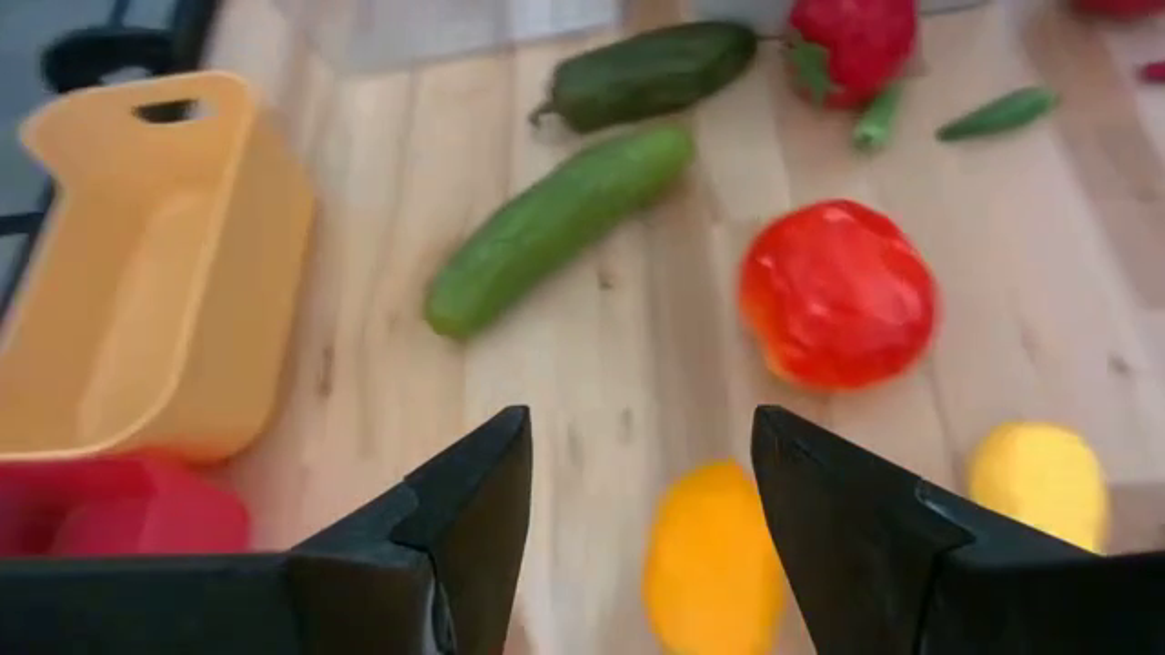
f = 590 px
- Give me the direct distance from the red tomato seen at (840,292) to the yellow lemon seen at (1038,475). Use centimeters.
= 9.5
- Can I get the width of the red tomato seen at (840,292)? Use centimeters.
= 7.0
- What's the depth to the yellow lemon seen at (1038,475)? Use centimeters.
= 21.0
